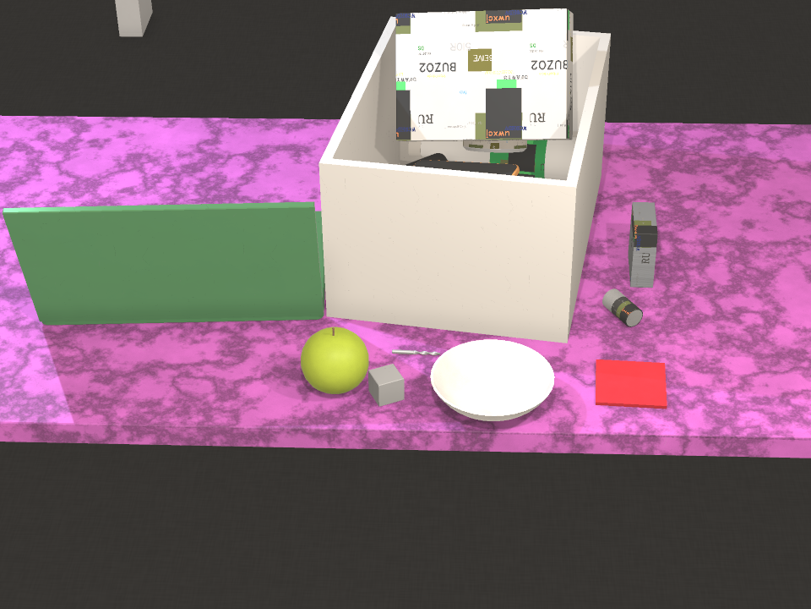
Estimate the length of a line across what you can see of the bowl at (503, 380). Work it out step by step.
True size ≈ 14.0 cm
Edges: (431, 380), (553, 380)
Apparent size = 553 - 431 = 122 px
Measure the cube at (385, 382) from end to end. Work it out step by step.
True size ≈ 4.3 cm
Edges: (381, 367), (391, 403)
Apparent size = √((391 - 381)² + (403 - 367)²) = 37 px
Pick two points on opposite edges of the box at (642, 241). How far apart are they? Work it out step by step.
True size ≈ 10.8 cm
Edges: (639, 286), (646, 202)
Apparent size = √((646 - 639)² + (286 - 202)²) = 84 px
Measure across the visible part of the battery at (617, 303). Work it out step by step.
True size ≈ 5.6 cm
Edges: (605, 293), (639, 322)
Apparent size = √((639 - 605)² + (322 - 293)²) = 45 px
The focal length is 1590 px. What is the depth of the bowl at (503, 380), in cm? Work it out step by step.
Depth = focal length · true size / apparent size = 1590 · 14.0 / 122 = 182.5 cm
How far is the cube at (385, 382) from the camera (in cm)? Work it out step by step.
Depth = focal length · true size / apparent size = 1590 · 4.3 / 37 = 184.8 cm
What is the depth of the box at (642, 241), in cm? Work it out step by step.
Depth = focal length · true size / apparent size = 1590 · 10.8 / 84 = 204.4 cm
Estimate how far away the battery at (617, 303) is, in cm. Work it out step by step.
Depth = focal length · true size / apparent size = 1590 · 5.6 / 45 = 197.9 cm
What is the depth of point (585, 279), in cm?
202.9
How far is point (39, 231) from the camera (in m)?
1.807
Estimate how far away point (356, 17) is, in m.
4.537
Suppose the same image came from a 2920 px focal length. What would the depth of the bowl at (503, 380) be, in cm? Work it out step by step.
Depth = focal length · true size / apparent size = 2920 · 14.0 / 122 = 335.1 cm
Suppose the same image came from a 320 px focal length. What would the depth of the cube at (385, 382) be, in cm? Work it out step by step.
Depth = focal length · true size / apparent size = 320 · 4.3 / 37 = 37.2 cm
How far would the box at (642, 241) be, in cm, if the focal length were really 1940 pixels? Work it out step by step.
Depth = focal length · true size / apparent size = 1940 · 10.8 / 84 = 249.4 cm
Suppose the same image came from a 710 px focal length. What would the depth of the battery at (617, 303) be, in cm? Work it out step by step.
Depth = focal length · true size / apparent size = 710 · 5.6 / 45 = 88.4 cm
